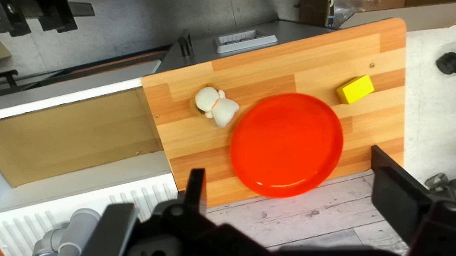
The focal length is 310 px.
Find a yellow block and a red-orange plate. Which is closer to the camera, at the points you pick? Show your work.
Yellow block: at (357, 88), depth ~ 44.3 cm
Red-orange plate: at (288, 136), depth ~ 49.7 cm
Comparison: 44.3 < 49.7
Closer: yellow block
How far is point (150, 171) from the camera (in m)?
0.539
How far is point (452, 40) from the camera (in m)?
1.041
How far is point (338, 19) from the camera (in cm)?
73.6
